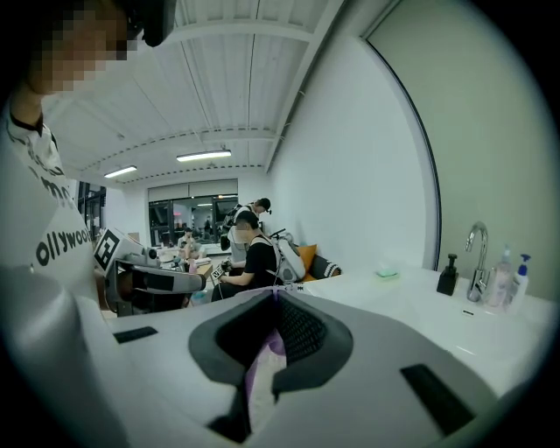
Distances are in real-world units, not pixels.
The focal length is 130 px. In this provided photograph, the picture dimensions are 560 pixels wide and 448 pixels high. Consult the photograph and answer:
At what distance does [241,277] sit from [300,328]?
3.492 ft

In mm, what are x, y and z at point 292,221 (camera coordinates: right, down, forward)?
(246, -62, 2126)

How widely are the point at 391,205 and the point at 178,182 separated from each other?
16.071 ft

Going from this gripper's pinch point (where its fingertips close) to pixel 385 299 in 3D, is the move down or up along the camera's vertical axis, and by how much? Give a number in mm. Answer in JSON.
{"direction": "down", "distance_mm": 223}

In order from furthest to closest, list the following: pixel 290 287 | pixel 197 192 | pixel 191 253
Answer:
pixel 197 192
pixel 191 253
pixel 290 287

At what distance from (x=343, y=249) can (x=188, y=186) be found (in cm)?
448.4

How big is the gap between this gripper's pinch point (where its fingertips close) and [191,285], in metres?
0.117

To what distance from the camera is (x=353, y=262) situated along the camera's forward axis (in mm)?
868

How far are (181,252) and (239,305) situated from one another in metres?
3.771

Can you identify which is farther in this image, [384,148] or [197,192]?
[197,192]

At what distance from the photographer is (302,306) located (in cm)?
7.9

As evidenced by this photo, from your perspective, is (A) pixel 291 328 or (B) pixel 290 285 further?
(B) pixel 290 285

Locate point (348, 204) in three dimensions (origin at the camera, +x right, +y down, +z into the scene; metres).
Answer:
(0.519, -0.156, 0.888)

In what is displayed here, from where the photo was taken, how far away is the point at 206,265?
1.724 meters

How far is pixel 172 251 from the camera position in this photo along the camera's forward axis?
3.063 meters

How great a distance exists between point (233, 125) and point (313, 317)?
2.806 metres

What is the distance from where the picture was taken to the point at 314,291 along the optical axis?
1.540 ft

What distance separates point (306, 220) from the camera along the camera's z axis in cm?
162.4

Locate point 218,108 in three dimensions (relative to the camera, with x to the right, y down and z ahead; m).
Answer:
(-0.911, -1.799, 1.534)

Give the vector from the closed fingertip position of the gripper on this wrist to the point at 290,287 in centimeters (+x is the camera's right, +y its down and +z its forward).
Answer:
(10.6, 40.5, 81.5)

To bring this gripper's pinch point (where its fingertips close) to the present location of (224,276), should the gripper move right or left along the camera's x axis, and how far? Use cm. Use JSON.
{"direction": "left", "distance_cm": 46.5}

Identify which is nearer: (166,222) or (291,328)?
(291,328)

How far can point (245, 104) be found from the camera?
1.548 m

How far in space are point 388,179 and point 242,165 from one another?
3951mm

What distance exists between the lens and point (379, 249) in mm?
649

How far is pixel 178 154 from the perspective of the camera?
2522 millimetres

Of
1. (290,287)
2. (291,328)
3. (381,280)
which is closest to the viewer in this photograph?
(291,328)
